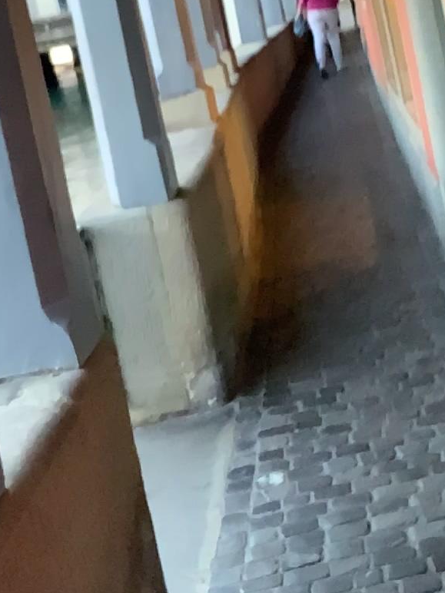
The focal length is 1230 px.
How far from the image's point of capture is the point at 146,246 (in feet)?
14.1

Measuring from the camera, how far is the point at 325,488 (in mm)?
3564

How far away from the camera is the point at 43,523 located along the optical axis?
2.05m

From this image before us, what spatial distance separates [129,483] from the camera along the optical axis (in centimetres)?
274

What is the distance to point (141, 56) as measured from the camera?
4.26 metres

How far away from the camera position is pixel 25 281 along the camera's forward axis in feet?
8.15

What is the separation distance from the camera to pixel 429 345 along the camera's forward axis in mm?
4398

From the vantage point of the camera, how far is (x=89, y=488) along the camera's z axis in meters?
2.39
